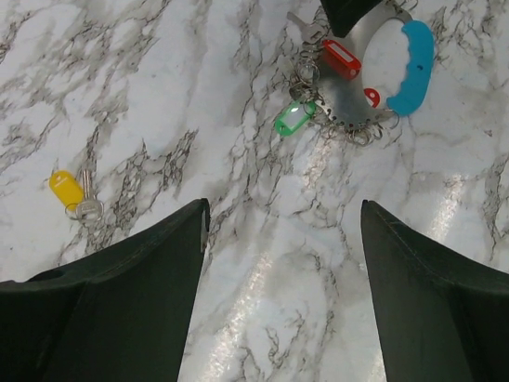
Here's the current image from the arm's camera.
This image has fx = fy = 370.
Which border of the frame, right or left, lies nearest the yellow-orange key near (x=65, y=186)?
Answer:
left
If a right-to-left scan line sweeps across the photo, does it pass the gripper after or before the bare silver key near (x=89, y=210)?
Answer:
before
